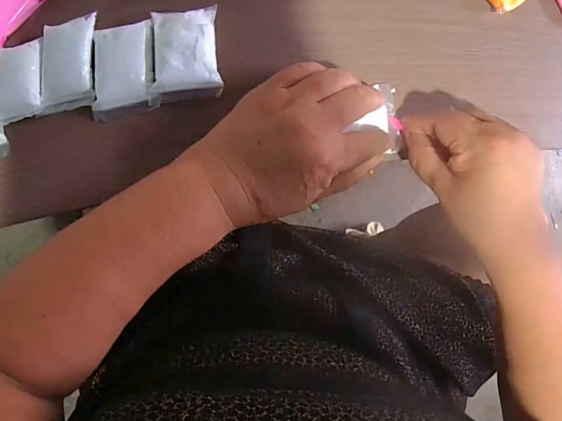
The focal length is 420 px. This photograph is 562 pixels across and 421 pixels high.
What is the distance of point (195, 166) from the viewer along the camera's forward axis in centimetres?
25.5

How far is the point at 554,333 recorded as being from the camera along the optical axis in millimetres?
234

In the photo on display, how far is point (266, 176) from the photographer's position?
255 millimetres

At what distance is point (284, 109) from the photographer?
0.247 meters

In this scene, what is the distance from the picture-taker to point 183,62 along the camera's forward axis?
274 millimetres

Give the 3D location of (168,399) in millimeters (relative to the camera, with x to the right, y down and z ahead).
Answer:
(-61, 93, 190)

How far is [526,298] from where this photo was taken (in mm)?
237

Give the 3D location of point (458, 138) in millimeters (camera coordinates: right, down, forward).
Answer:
(111, -48, 243)

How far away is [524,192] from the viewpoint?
22.6 centimetres

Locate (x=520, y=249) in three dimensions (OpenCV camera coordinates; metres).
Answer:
(0.153, 0.023, 0.233)

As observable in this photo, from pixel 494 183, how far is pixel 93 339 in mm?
266

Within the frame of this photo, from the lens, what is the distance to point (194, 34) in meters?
0.273

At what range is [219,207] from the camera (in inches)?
10.20
